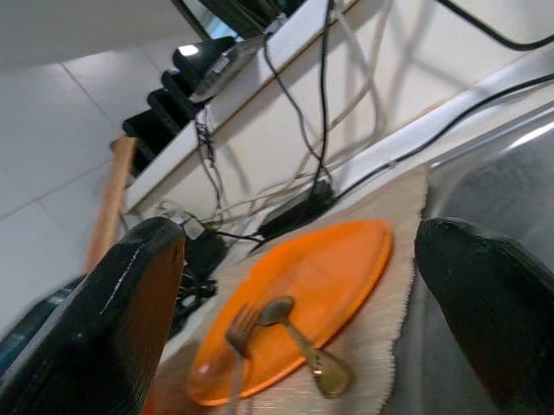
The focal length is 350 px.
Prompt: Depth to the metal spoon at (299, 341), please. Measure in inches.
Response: ~10.1 in.

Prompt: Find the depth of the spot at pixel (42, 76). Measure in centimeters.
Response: ~86.6 cm.

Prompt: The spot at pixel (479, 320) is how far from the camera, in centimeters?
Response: ~7.4 cm.

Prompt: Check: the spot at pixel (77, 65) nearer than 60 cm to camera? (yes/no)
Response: No.

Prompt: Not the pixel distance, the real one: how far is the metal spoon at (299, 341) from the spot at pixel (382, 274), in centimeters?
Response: ~8.0 cm.

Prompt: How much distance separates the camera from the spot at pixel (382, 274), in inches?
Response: ~10.5 in.

